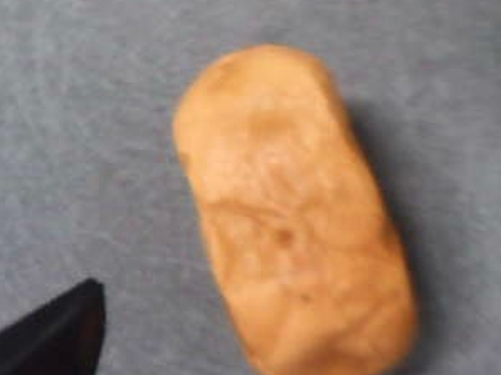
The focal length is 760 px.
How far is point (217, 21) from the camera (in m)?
0.252
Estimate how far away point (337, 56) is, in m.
0.252
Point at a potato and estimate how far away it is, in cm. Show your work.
Pixel: (301, 241)
Opposite edges: (208, 253), (376, 185)
Apparent span = sqrt((376 - 208)**2 + (253 - 185)**2) = 181 px
Real span ~ 4.5 cm
Distance = focal length * real span / apparent span = 760 * 4.5 / 181 = 18.9 cm
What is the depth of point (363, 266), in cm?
18.6
